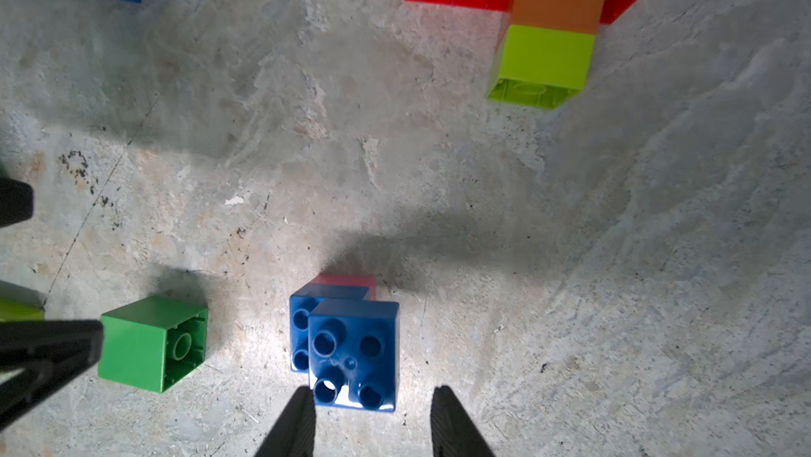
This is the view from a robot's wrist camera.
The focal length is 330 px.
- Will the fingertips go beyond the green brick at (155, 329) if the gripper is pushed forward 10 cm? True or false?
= True
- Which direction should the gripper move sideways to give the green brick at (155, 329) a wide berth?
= right
